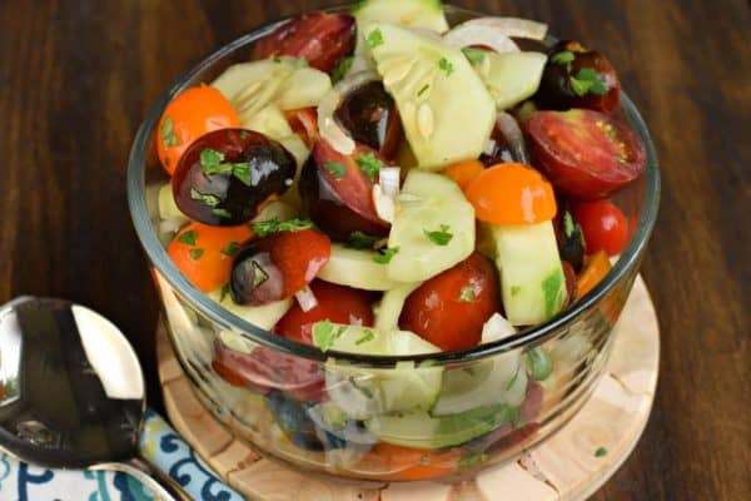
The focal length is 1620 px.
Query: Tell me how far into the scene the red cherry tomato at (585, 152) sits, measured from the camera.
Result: 45.3 cm
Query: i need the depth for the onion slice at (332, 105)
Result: 45.5 cm
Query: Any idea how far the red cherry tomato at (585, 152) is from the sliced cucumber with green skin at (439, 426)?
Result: 8.8 cm
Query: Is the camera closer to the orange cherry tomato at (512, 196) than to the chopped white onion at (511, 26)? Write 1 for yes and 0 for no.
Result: 1
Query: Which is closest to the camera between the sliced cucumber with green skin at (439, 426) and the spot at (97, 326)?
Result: The sliced cucumber with green skin at (439, 426)
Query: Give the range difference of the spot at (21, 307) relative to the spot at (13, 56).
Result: -11.0 cm
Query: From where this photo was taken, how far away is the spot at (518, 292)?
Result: 42.7 cm
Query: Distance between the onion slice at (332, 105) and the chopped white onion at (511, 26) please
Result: 8.0 cm
